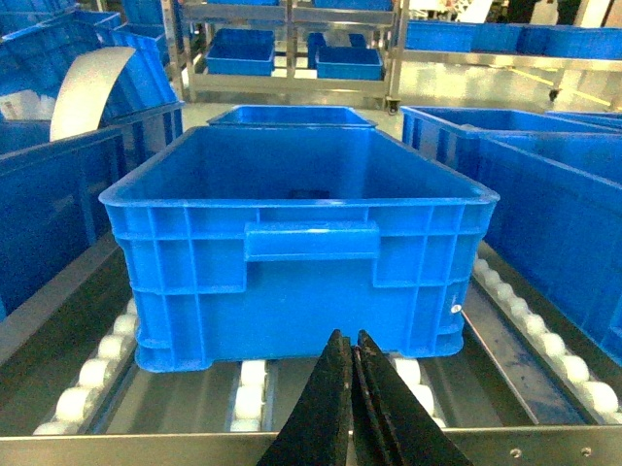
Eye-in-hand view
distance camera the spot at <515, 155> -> Approx. 21.9 in.
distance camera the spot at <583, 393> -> Approx. 14.4 in.
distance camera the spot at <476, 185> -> Approx. 13.8 in.
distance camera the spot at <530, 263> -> Approx. 20.6 in.
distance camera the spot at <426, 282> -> Approx. 13.3 in.
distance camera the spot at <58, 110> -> Approx. 24.4 in.
